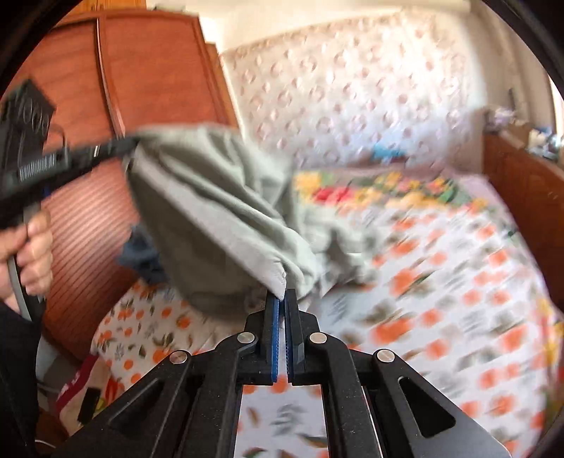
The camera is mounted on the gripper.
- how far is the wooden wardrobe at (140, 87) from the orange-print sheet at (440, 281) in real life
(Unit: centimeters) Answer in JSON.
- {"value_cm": 121.9}
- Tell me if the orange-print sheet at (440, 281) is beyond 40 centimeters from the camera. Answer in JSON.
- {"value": false}
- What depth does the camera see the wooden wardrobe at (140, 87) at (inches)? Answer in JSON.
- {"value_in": 25.9}
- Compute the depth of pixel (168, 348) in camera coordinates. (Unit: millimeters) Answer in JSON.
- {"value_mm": 252}
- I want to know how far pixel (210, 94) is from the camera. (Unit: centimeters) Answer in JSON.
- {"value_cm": 106.3}
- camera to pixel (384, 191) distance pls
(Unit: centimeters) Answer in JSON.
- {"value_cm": 100.6}
